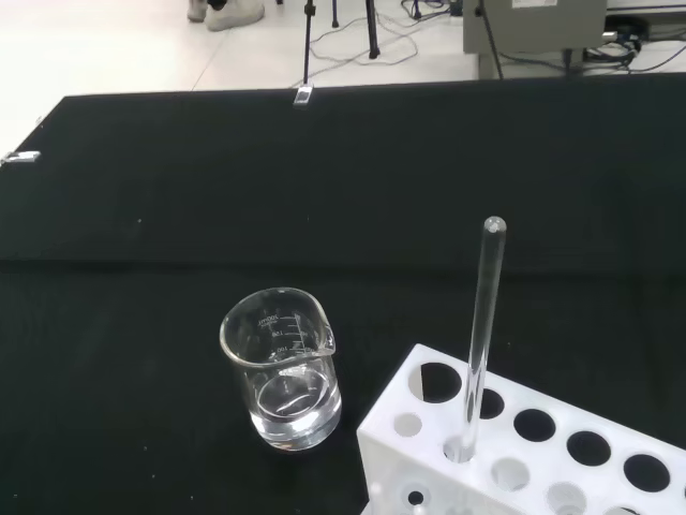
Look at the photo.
further back: the rack at [536, 452] or the rod at [479, 334]	rack
further back: the spot at pixel [345, 72] or the spot at pixel [497, 131]	spot at pixel [345, 72]
further back: the spot at pixel [316, 489] or the spot at pixel [593, 29]	spot at pixel [593, 29]
further back: the spot at pixel [563, 53] or the spot at pixel [146, 324]	spot at pixel [563, 53]
d(the spot at pixel [110, 72], the rack at [536, 452]) (cm)	275
the spot at pixel [110, 72] camera range (cm)	272
true distance the rod at [479, 334] to the spot at pixel [497, 131] (cm)	50
direct distance the spot at pixel [316, 489]–the spot at pixel [345, 72] (cm)	224
